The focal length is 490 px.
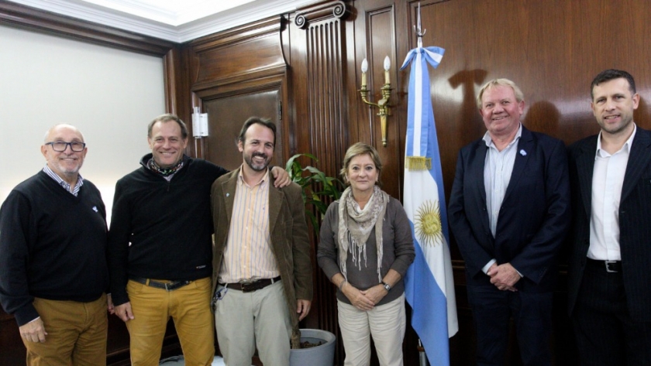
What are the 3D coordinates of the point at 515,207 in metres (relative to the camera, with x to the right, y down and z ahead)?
(0.84, 0.11, 2.16)

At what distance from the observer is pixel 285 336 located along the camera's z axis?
2.36 meters

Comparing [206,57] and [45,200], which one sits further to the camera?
[206,57]

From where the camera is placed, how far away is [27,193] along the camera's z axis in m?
2.14

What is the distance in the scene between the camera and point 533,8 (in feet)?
8.37

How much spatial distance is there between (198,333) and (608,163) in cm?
204

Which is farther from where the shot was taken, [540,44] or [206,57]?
[206,57]

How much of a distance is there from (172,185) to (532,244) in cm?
169

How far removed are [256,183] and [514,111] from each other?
127 cm

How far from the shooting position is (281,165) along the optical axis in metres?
3.58

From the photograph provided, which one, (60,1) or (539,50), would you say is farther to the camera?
(60,1)

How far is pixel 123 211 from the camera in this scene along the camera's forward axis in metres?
2.33

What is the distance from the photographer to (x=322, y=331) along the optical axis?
9.62ft

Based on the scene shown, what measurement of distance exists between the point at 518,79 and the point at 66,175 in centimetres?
231

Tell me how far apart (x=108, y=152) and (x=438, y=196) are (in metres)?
2.52

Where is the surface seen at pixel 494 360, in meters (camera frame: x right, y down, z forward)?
(0.79, 0.83, 2.28)

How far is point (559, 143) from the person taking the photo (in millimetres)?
2207

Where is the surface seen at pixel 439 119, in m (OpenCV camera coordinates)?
(0.66, -0.37, 2.84)

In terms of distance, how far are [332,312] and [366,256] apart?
1.08 metres

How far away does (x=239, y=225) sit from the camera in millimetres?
2334

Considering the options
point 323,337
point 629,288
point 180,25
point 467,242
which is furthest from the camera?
point 180,25

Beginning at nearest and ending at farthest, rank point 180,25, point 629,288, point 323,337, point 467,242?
point 629,288, point 467,242, point 323,337, point 180,25

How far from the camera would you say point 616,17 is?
2.35 m
